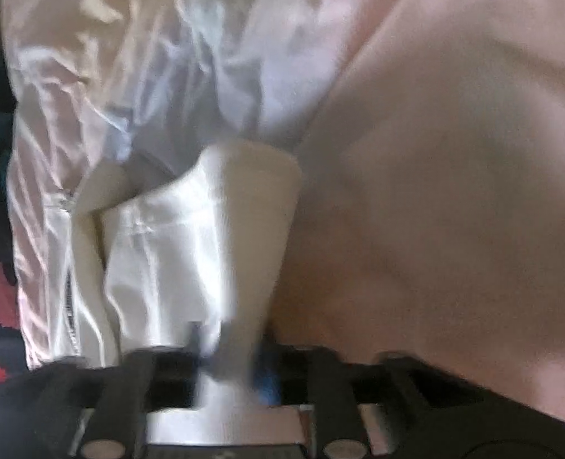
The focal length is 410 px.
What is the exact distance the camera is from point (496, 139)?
0.406 ft

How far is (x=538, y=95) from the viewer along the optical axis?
10.9 cm

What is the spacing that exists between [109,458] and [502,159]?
13.5cm

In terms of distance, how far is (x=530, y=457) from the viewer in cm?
5.1

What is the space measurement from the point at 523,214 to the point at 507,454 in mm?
88

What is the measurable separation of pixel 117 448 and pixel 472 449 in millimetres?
57

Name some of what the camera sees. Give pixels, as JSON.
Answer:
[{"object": "white trouser fabric", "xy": [208, 245]}]

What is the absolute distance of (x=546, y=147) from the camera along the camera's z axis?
10.9cm

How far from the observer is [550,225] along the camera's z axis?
0.111 meters

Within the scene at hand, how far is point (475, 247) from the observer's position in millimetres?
133

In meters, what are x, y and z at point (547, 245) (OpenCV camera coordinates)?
(0.084, 0.004, 0.112)

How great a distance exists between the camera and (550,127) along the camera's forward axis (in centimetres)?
10.7

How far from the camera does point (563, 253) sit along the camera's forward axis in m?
0.107

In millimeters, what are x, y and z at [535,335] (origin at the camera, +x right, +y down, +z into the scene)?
(84, 33, 115)
